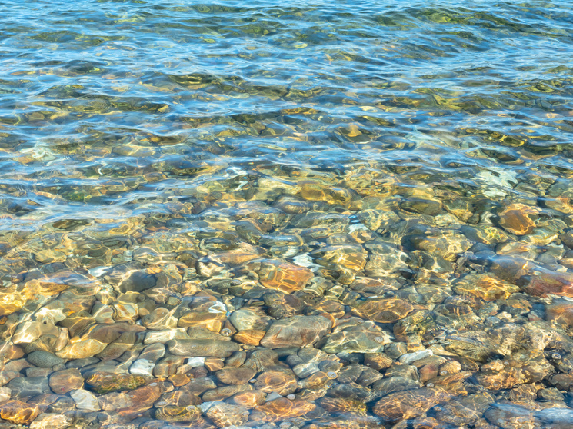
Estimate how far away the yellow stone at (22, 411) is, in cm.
372.3
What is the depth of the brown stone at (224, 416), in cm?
374.6
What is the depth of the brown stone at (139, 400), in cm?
386.9
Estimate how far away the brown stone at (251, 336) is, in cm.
444.1
